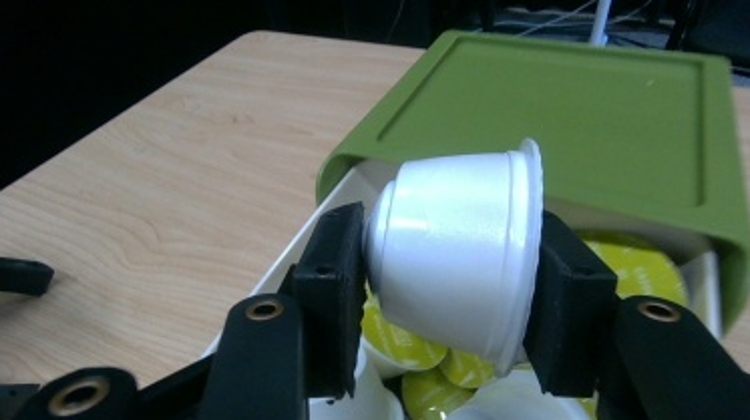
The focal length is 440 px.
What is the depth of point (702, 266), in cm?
13.4
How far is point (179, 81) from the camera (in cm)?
52.7
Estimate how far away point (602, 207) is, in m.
0.14
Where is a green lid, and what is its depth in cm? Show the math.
Position in the image: (622, 109)
Edges: (393, 90), (745, 198)
Size in the image = sqrt((745 - 393)^2 + (198 - 90)^2) = 368 px
Real size ≈ 13.8 cm
Distance from the camera = focal length * real size / size in the image = 440 * 13.8 / 368 = 16.5 cm
